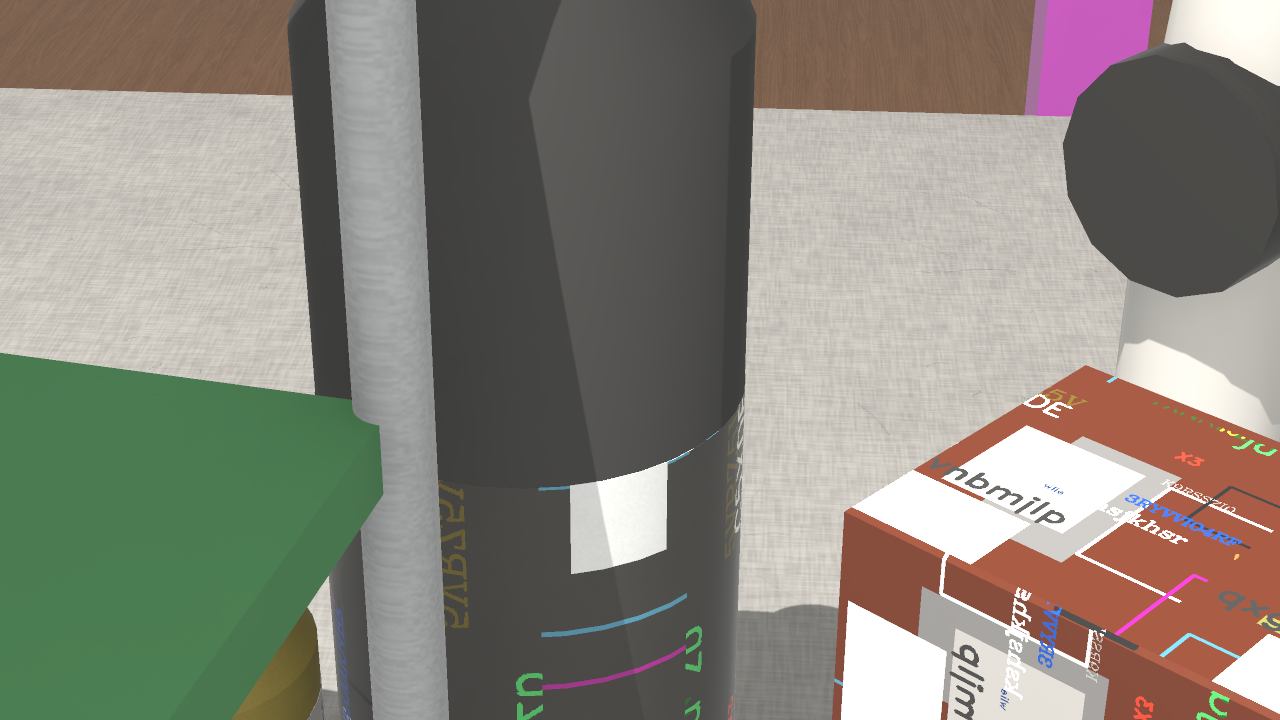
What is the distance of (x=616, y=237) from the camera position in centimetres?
38.6

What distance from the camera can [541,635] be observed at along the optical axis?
1.387ft

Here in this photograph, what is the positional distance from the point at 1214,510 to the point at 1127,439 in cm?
2.2

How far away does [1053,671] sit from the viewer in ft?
0.99

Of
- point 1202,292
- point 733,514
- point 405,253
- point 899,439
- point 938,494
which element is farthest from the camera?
point 899,439

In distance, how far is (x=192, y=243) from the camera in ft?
2.82

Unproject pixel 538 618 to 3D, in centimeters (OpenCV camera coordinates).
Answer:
(-2.0, 5.0, 42.1)

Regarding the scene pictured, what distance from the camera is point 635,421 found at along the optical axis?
0.41 metres

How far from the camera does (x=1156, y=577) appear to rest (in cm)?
30.4

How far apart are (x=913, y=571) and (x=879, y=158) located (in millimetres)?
639

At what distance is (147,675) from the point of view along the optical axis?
11.98 inches

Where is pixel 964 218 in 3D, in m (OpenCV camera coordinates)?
(0.133, -0.058, 0.885)

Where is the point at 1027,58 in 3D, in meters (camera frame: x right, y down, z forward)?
(0.566, -0.440, 3.163)

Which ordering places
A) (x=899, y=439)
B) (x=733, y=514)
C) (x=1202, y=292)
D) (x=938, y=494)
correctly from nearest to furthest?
(x=938, y=494)
(x=733, y=514)
(x=1202, y=292)
(x=899, y=439)

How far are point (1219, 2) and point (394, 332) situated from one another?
0.899ft

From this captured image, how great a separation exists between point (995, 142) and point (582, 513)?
1.913 feet

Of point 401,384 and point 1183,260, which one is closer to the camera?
point 401,384

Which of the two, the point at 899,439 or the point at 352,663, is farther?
the point at 899,439

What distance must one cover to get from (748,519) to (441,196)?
32.3cm

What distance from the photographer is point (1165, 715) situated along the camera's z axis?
0.29 meters

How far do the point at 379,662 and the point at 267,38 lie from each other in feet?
9.59

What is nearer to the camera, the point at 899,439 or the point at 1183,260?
the point at 1183,260

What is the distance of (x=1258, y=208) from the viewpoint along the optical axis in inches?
21.25
